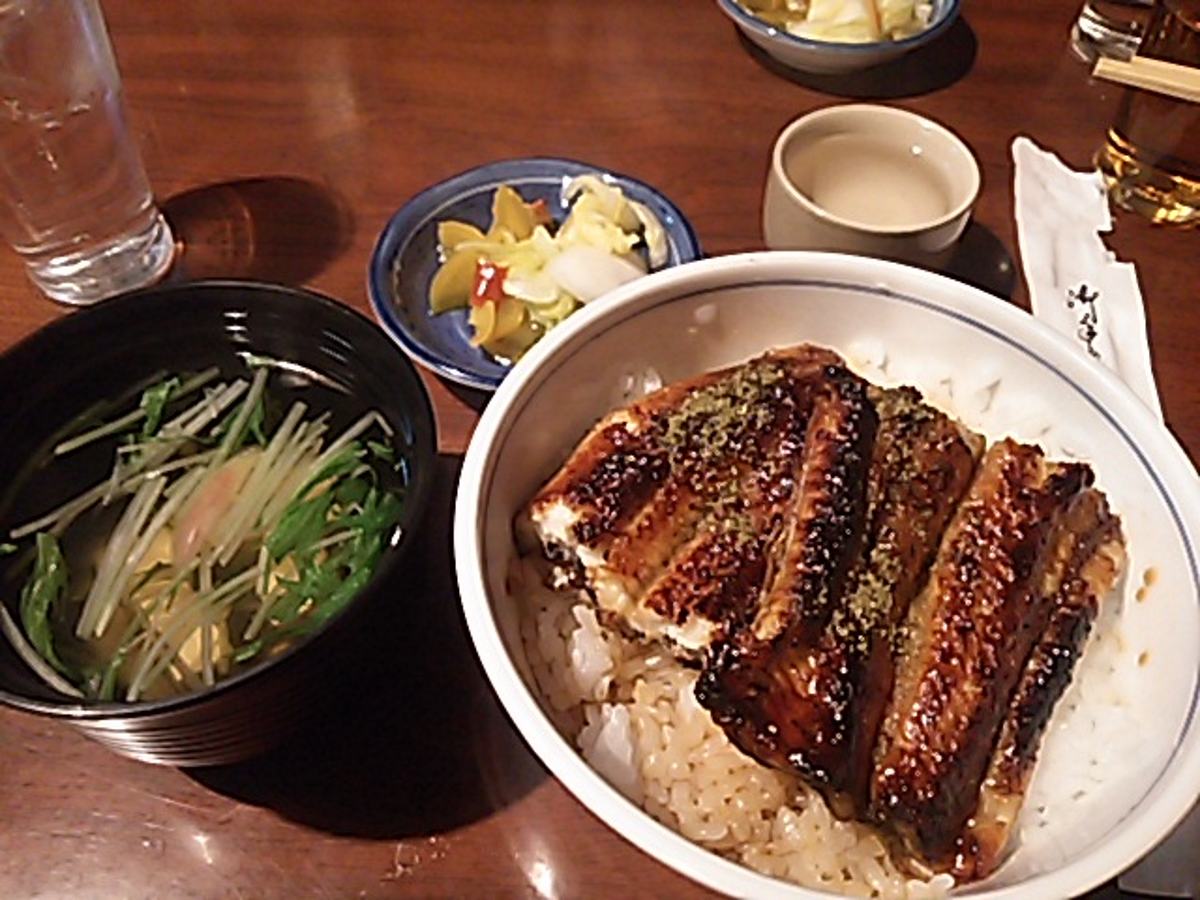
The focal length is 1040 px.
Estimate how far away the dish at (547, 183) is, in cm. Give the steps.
Edges: (398, 346), (650, 187)
Physical size ≈ 10.2 cm
Size in pixels = sqrt((650 - 398)^2 + (346 - 187)^2) = 298 px
Distance = focal length * physical size / size in pixels = 1040 * 10.2 / 298 = 35.6 cm
